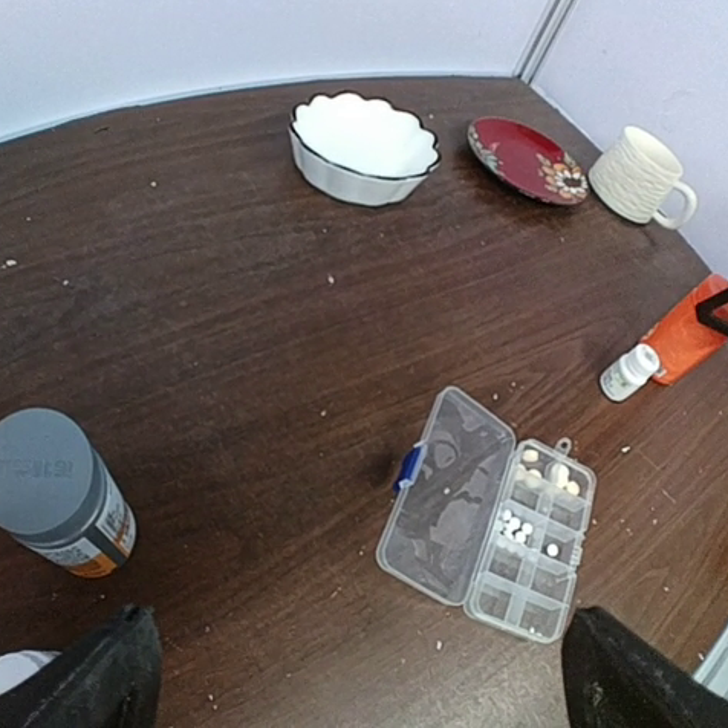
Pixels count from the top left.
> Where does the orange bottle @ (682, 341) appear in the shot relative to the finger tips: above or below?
above
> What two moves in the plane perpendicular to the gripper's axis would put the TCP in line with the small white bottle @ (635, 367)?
22 cm right and 6 cm down
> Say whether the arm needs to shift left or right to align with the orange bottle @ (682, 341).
right
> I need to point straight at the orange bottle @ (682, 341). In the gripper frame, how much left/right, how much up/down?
28 cm right and 4 cm down
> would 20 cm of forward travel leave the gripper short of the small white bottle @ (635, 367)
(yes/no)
yes
